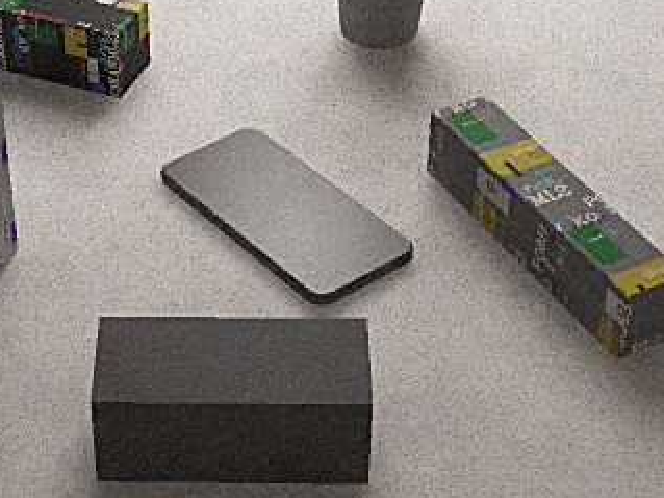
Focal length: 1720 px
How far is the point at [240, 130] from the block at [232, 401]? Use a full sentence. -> The distance of the point at [240, 130] from the block at [232, 401] is about 290 mm.
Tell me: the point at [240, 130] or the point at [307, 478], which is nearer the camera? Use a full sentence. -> Checking the point at [240, 130] against the point at [307, 478], the one with less depth is the point at [307, 478].
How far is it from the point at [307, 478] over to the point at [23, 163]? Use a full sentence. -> Taking depth into account, the point at [307, 478] and the point at [23, 163] are 314 mm apart.
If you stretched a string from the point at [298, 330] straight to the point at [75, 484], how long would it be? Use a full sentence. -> A straight line from the point at [298, 330] to the point at [75, 484] would be 135 mm long.
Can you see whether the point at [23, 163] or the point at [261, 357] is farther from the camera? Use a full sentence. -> Of the point at [23, 163] and the point at [261, 357], the more remote from the camera is the point at [23, 163].
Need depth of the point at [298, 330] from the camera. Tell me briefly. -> The scene depth at the point at [298, 330] is 856 mm.
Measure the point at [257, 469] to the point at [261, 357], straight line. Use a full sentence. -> The direct distance between the point at [257, 469] and the point at [261, 357] works out to 56 mm.
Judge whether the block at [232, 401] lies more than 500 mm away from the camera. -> yes
